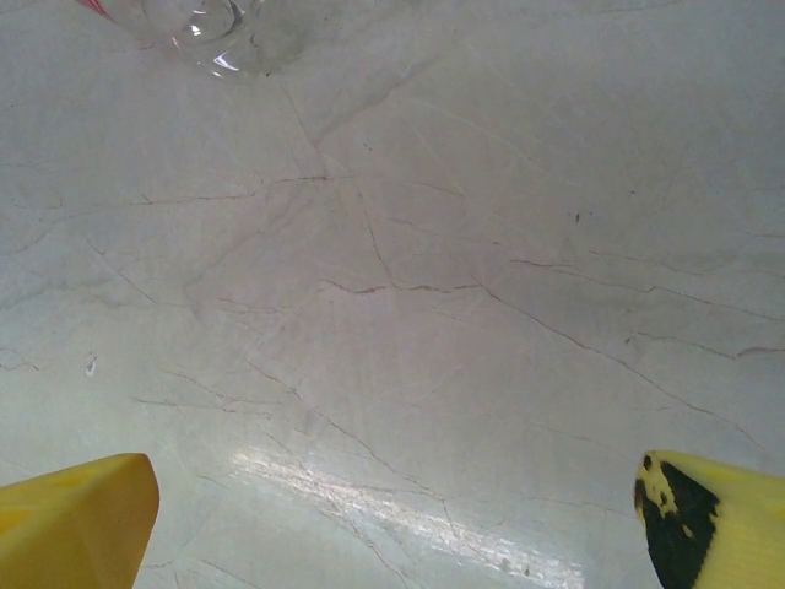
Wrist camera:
The along-axis distance from the fingertips to the red-labelled bottle at 209,25 works out to 0.138 m.
Lining the jaws up with the red-labelled bottle at 209,25 requires a translation of 0.069 m left and 0.085 m up.
